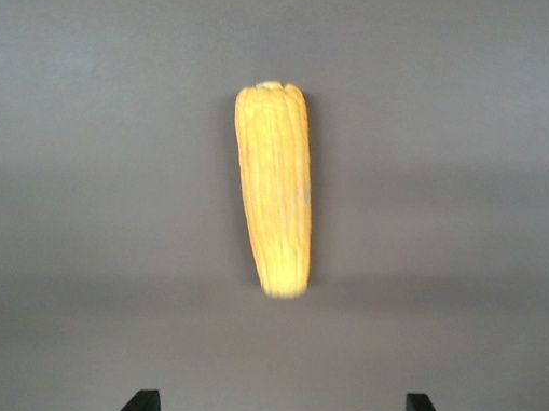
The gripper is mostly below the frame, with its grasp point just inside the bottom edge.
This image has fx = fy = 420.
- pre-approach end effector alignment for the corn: 16 mm to the left, then 86 mm up
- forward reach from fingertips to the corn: 136 mm
